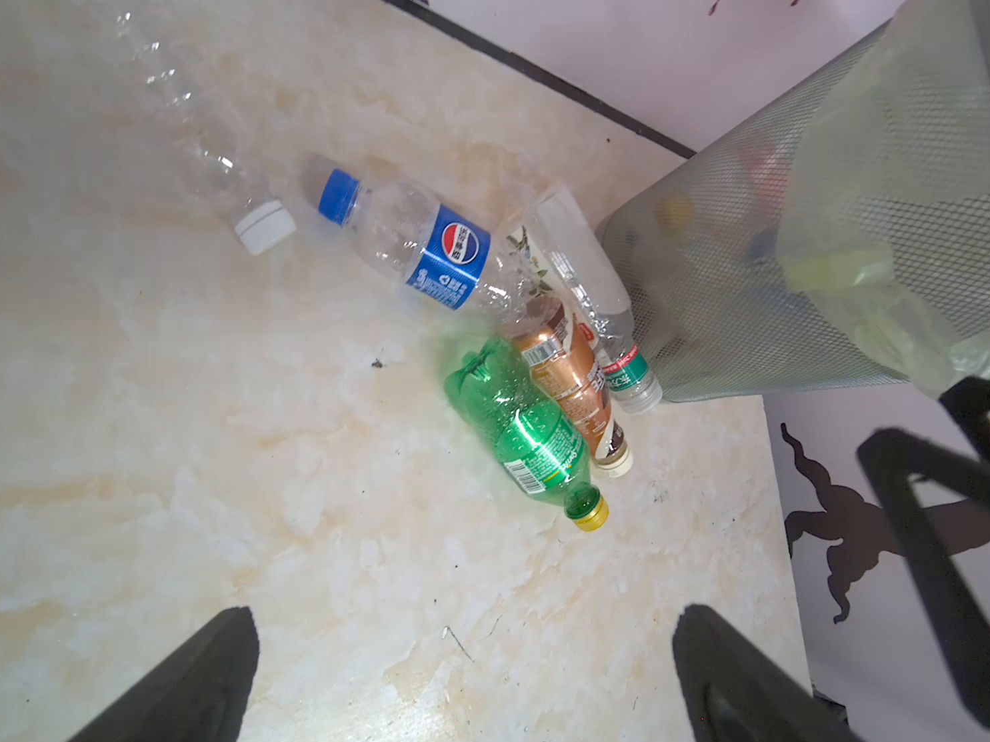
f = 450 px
Which side border of the image, left or right, has more space between it and the white cap located at [265, 226]?
Answer: Right.
To correct an aim that landed on the white cap located at [265, 226] when the brown bottle located at [568, 376] was the target, which way in the image should it move, left or right?
Answer: Right.
Turn the image a quarter turn anticlockwise: which of the brown bottle located at [568, 376] or the white cap located at [265, 226] is then nearer the right-hand edge?
Answer: The brown bottle.
With y measured upward from the image's bottom edge, which of the green bottle located at [501, 404] or the white cap located at [265, 226] comes first when sorting by y ascending?
Answer: The green bottle.
